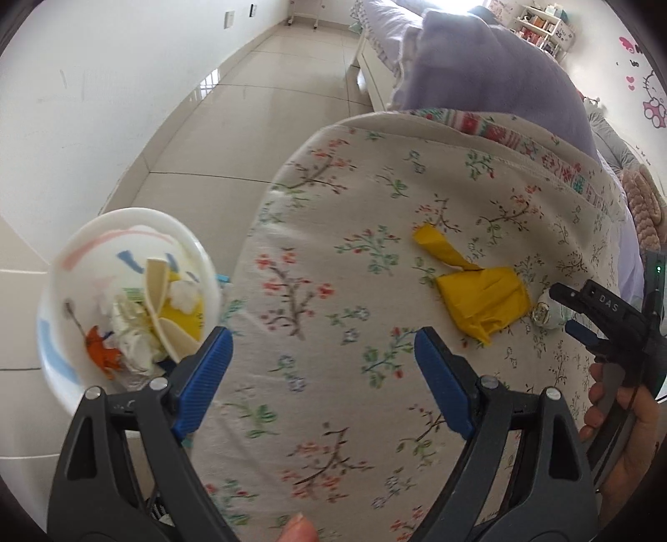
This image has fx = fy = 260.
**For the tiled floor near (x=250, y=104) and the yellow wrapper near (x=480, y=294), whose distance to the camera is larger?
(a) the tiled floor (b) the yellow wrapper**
(a)

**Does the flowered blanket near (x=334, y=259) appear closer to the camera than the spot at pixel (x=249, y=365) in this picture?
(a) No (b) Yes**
(a)

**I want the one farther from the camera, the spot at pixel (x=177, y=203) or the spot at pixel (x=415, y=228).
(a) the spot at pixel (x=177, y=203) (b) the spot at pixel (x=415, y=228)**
(a)

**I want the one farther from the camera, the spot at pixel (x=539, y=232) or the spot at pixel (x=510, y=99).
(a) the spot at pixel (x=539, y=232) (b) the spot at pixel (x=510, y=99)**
(a)

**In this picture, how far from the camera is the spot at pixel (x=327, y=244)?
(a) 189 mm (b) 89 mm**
(a)

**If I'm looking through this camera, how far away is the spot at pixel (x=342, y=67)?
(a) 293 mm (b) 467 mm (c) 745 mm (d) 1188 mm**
(d)

